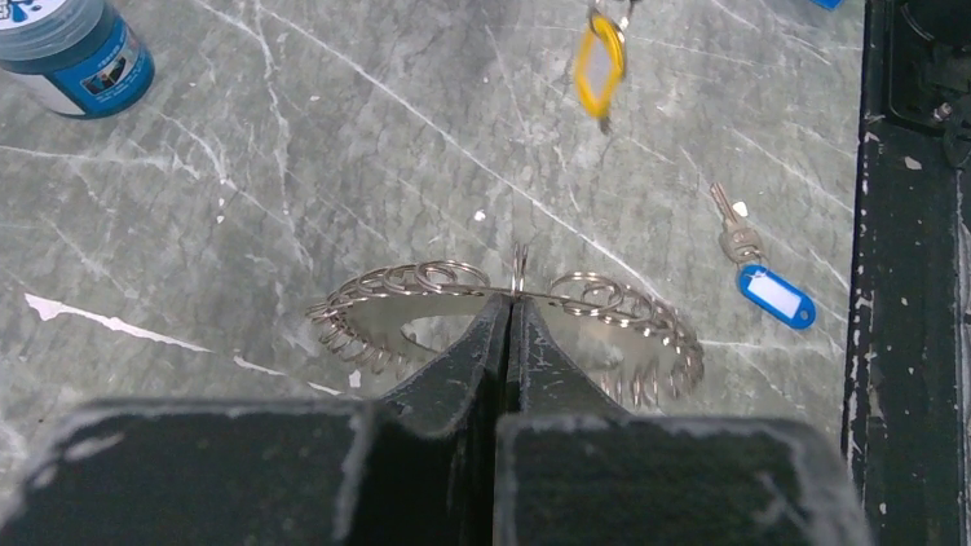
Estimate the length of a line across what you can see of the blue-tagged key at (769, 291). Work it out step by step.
Actual span: about 5.0 cm
Endpoints: (740, 272), (814, 321)
Span in pixels = sqrt((814 - 740)^2 + (321 - 272)^2) = 89 px
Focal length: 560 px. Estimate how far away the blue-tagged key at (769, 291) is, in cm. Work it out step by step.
Depth = focal length * actual span / span in pixels = 560 * 5.0 / 89 = 31.5 cm
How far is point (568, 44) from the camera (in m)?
0.384
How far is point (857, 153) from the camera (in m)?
0.371
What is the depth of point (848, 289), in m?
0.330
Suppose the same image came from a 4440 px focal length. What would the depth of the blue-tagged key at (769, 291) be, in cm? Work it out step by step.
Depth = focal length * actual span / span in pixels = 4440 * 5.0 / 89 = 249.4 cm
